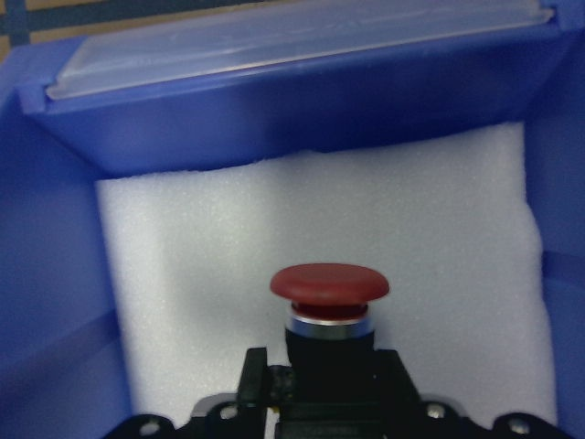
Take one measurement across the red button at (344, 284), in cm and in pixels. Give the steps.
True span: about 3.9 cm
Edge pixels: (271, 284), (388, 284)
Apparent span = 388 - 271 = 117 px
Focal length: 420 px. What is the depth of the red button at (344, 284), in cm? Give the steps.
Distance from the camera = focal length * true span / apparent span = 420 * 3.9 / 117 = 14.0 cm
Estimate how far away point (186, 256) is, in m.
0.172
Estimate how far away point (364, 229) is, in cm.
17.0
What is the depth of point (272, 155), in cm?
17.2
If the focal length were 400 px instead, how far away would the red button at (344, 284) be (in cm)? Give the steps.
Distance from the camera = focal length * true span / apparent span = 400 * 3.9 / 117 = 13.3 cm
